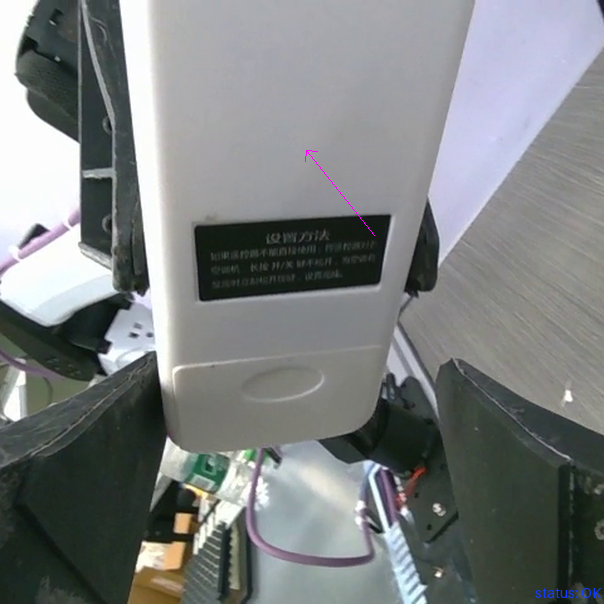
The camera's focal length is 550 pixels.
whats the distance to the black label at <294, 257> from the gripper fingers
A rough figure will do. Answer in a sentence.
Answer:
I estimate 2 inches.
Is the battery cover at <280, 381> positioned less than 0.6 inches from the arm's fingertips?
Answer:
No.
